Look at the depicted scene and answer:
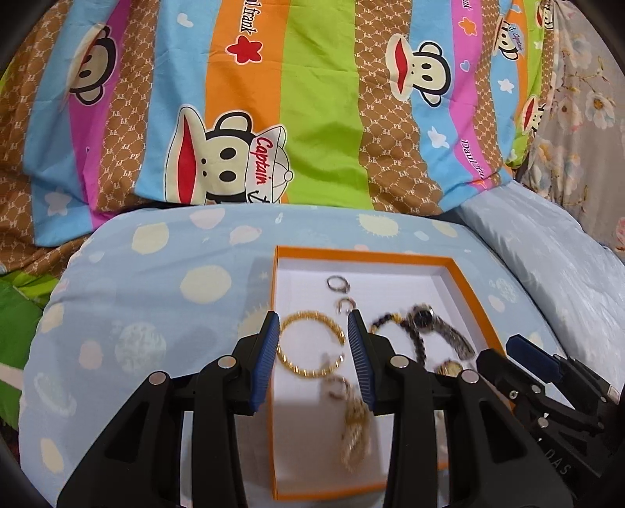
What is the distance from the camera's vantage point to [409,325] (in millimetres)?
205

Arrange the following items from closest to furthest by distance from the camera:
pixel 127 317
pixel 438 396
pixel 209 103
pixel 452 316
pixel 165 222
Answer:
pixel 438 396
pixel 127 317
pixel 452 316
pixel 165 222
pixel 209 103

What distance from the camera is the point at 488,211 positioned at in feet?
1.263

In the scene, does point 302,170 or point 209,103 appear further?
point 302,170

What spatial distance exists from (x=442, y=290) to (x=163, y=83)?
0.516m

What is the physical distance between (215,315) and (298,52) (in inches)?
17.80

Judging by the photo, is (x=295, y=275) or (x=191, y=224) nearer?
(x=295, y=275)

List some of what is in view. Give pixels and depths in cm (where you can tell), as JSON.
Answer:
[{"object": "bright striped cartoon-monkey quilt", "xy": [313, 117], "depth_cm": 36.1}, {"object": "orange box", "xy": [465, 285], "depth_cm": 22.6}, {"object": "silver ring", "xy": [338, 283]}, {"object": "small hoop", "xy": [346, 304]}, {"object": "gold bangle", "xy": [311, 344]}]

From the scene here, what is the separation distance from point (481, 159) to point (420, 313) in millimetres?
544

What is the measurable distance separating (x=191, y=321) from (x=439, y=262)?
26.9cm

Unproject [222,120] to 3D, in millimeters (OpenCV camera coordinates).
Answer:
(-141, -208, 316)

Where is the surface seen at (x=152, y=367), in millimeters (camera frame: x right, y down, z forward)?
(-124, 88, 141)

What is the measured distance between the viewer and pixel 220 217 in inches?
11.64

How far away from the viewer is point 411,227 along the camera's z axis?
0.355m

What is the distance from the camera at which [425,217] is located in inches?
15.79

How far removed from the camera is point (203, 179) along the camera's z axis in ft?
1.092

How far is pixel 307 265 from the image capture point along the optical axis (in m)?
0.242

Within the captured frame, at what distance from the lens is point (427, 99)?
0.426m
